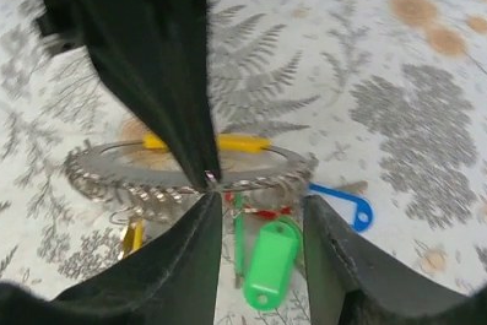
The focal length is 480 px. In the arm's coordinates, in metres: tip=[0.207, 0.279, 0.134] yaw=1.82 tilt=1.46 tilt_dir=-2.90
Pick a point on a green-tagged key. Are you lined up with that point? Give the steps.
Green-tagged key: at (272, 261)
Where the gripper would land if lowered straight down: (247, 313)
Error right in the picture: about 0.012 m
Error up in the picture: about 0.022 m
Picture right, in the arm's axes = (cos(yaw), sin(yaw)) = (cos(1.82), sin(1.82)) = (-0.247, 0.969)
Picture up, in the arm's axes = (-sin(yaw), cos(yaw)) = (-0.969, -0.247)
Move = error right * picture right + error up * picture up = 0.012 * (-0.247, 0.969) + 0.022 * (-0.969, -0.247) = (-0.024, 0.006) m
Goal = tip + move = (0.207, 0.279) + (-0.024, 0.006) = (0.183, 0.285) m
Length of the move = sqrt((-0.024)^2 + 0.006^2) = 0.025 m
Lined up (within 0.02 m)? 0.025 >= 0.02, so no
